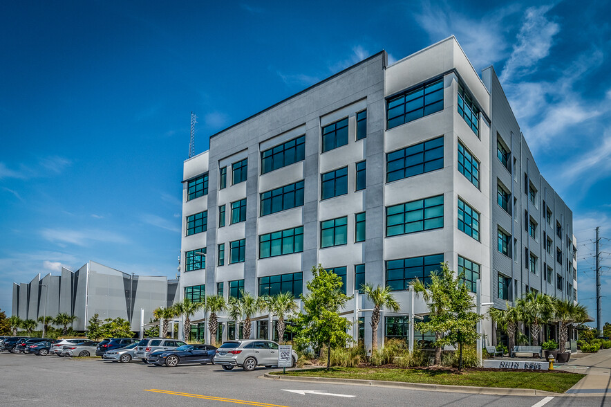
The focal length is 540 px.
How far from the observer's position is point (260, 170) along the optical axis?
4684 cm

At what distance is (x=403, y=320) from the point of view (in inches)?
1315

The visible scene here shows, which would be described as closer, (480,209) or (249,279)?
(480,209)

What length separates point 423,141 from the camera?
34719 mm

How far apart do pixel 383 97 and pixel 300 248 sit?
512 inches

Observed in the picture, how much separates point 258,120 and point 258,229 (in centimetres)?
972

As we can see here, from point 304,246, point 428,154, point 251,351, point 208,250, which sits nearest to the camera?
point 251,351

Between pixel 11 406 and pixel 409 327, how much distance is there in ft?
74.8

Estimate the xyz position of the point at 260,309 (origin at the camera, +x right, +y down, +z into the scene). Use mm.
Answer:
(-3432, 8167, 41781)

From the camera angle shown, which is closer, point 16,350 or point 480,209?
point 480,209

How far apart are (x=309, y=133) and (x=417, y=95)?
981 cm

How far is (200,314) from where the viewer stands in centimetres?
5025

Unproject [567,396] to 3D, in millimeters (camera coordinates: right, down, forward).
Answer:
(8164, 6029, 16938)

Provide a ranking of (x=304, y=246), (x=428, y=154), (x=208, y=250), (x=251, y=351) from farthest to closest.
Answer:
(x=208, y=250)
(x=304, y=246)
(x=428, y=154)
(x=251, y=351)

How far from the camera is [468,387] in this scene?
1841cm

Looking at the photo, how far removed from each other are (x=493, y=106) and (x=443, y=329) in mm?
23254

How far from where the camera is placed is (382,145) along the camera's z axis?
36.5 m

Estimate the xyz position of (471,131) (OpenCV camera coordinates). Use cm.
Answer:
(1117, -481, 3647)

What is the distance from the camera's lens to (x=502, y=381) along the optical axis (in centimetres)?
2009

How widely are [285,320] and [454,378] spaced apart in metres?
22.1

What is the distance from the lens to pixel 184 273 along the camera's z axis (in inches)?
2140

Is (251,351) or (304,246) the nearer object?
(251,351)

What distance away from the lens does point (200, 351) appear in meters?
33.0
